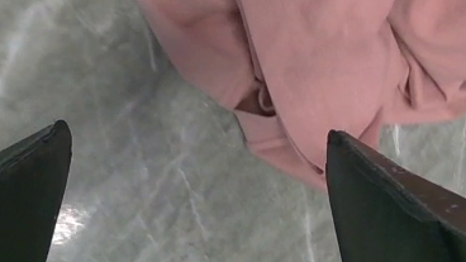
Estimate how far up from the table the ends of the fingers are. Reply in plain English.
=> The drop is 5.0 inches.
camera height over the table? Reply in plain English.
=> It's 10.5 inches up.
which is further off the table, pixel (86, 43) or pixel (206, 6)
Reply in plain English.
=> Pixel (206, 6) is higher.
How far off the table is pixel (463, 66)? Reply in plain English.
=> Its height is 2.0 inches.
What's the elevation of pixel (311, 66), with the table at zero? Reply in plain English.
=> Its height is 2.1 inches.
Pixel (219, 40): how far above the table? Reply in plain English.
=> It's 1.0 inches up.
